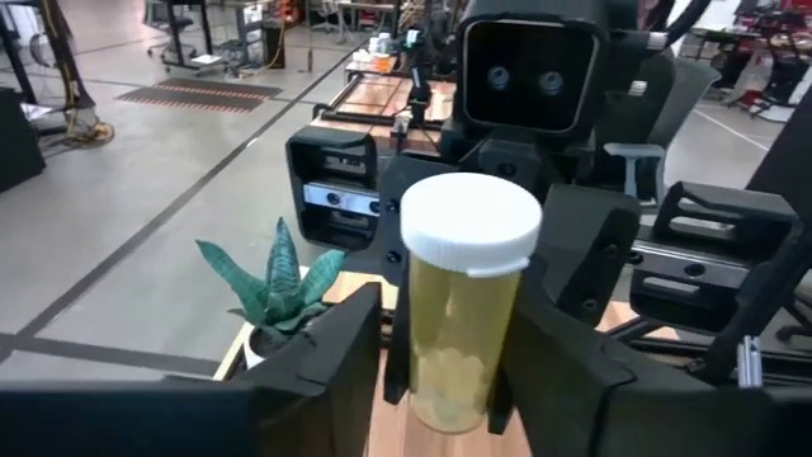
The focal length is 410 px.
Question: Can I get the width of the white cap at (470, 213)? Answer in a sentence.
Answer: I'd say 26 mm.

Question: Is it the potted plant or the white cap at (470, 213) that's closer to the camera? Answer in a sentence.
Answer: I'd say the white cap.

